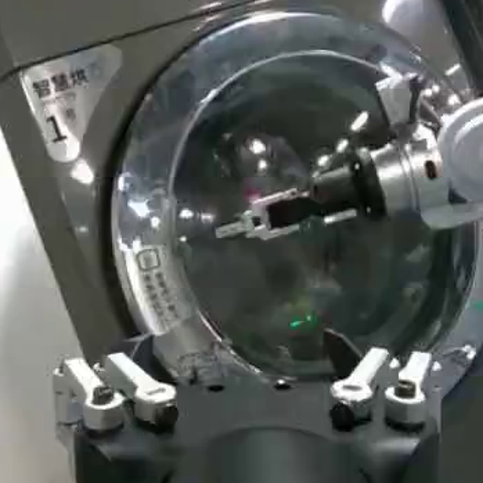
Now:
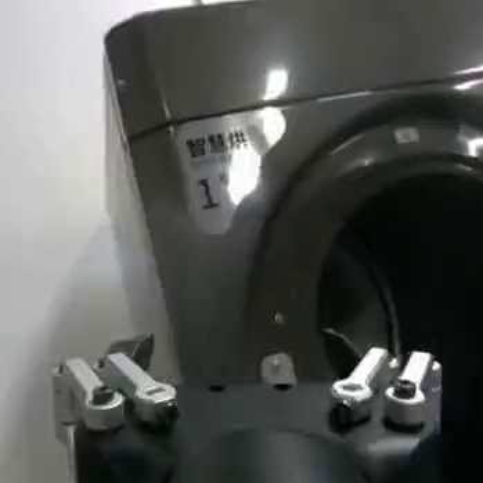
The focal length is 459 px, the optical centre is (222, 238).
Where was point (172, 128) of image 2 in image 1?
[20, 72]
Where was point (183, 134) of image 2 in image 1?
[30, 78]
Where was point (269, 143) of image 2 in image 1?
[107, 76]
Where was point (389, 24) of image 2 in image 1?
out of view
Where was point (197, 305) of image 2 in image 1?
[58, 221]
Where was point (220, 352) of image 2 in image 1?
[82, 256]
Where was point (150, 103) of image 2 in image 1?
out of view
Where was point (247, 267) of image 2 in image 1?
[97, 185]
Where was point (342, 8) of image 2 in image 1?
out of view
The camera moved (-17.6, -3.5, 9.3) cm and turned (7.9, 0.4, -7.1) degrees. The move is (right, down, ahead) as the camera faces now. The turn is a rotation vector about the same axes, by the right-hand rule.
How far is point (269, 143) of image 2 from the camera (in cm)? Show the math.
Match in image 1: (107, 76)
Lens distortion: small
Without the rotation = (107, 76) rotated by (-7.9, -0.4, 7.1) degrees = (125, 131)
Parallax in x = 125 − 269 = -144 px
Pixels from centre = 125 − 222 = -97 px
Depth = (focal length × move right − pixels from centre × move ahead) / parallax = (459 × (-17.6) − (-97) × 9.3) / (-144) = (-8078.4 − (-902.1)) / (-144) = -7176.3 / (-144) = 49.8 cm
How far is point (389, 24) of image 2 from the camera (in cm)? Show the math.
Match in image 1: out of view, so can't triangulate
Depth by eye ≈ 57.2 cm
